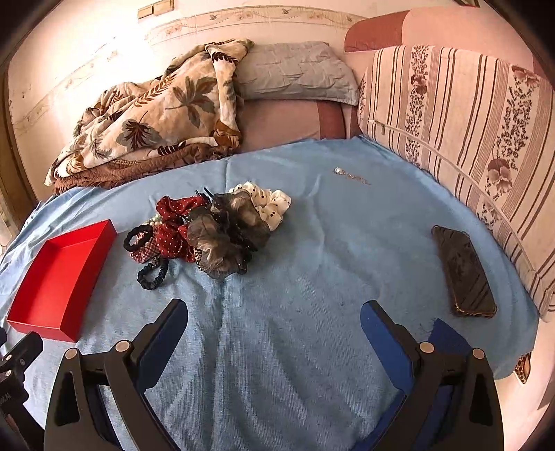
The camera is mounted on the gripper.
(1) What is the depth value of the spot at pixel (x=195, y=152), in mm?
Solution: 550
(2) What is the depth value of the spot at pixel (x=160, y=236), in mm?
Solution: 254
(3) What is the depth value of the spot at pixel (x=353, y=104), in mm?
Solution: 544
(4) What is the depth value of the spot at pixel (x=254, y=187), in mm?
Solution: 316
